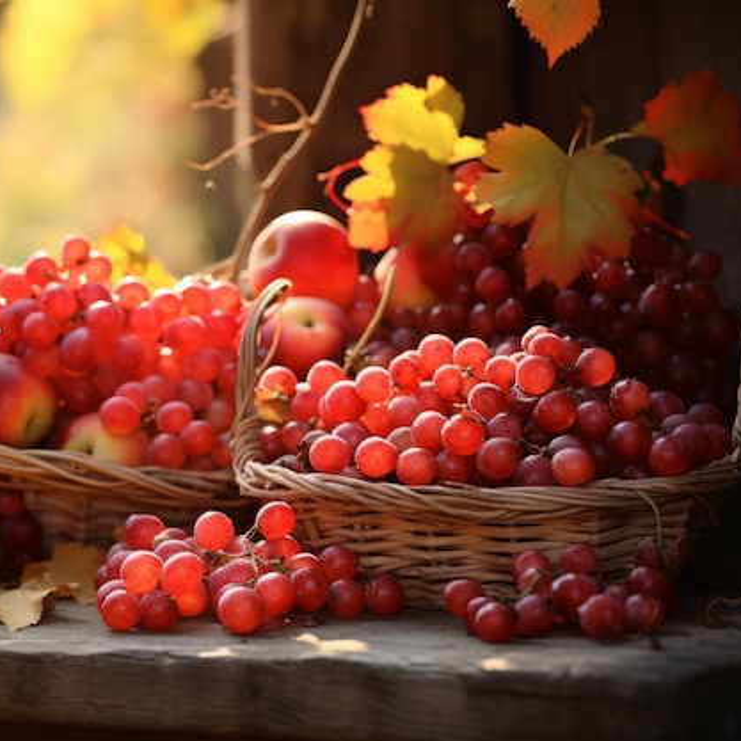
Query: Give me the range from the camera to the red-tinged leaf at <560, 201>. Answer in mm.
Result: 1135 millimetres
Query: Work out how far the red grape bunch at <486, 418> is from the camera's viewpoint. Answer in mm.
Result: 1048 millimetres
Query: What's the distance to the wicker basket at <478, 514> from the camera position, in mm?
Result: 1019 millimetres
Query: Tell me how far into the scene the surface at <587, 597> sits, measured from the camera. Answer in mm.
Result: 986 millimetres
Query: Find the depth of the surface at <619, 473>. Answer in mm.
Result: 1045 millimetres
